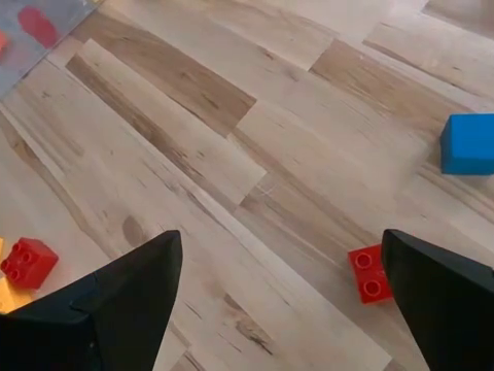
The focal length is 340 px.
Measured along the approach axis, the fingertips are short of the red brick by 2.9 inches.
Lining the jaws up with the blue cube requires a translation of 4.7 inches right and 0.4 inches up.
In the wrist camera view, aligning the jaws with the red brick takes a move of 2.3 inches right and 2.5 inches down.
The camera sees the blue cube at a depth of 7.7 inches.
